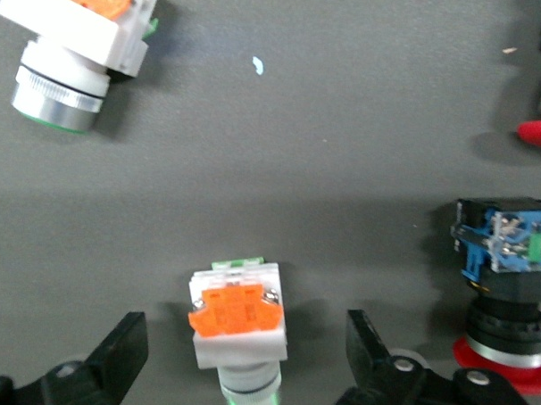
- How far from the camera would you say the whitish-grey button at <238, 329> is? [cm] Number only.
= 13.6
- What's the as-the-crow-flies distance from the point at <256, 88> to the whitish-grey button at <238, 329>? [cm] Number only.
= 9.8
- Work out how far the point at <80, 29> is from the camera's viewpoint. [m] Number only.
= 0.112
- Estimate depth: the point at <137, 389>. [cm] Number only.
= 17.5
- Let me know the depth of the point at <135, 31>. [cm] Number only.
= 12.2
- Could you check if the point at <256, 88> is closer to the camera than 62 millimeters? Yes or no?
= no
